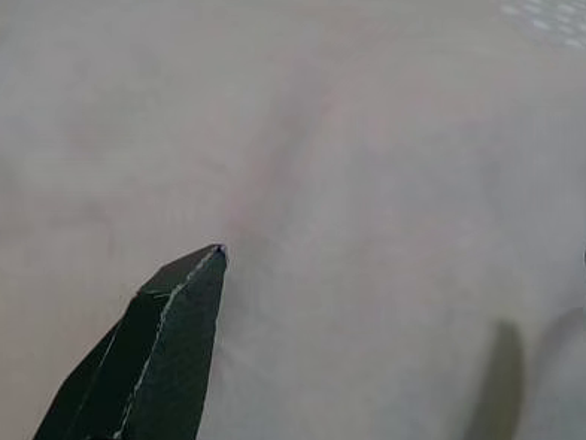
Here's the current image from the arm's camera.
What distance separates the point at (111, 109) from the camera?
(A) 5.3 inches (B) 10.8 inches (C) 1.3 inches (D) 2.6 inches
(A) 5.3 inches
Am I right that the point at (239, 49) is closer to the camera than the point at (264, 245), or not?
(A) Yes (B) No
(B) No
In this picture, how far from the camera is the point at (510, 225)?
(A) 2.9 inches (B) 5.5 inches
(B) 5.5 inches
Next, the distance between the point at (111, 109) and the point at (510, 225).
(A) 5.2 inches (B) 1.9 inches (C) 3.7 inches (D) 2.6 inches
(C) 3.7 inches
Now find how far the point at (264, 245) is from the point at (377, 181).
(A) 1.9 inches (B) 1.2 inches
(B) 1.2 inches
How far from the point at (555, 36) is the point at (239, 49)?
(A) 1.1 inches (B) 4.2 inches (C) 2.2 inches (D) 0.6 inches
(B) 4.2 inches
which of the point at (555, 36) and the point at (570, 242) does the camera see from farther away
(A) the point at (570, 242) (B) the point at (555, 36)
(B) the point at (555, 36)
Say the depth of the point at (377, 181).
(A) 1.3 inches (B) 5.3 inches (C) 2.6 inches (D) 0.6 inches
(B) 5.3 inches
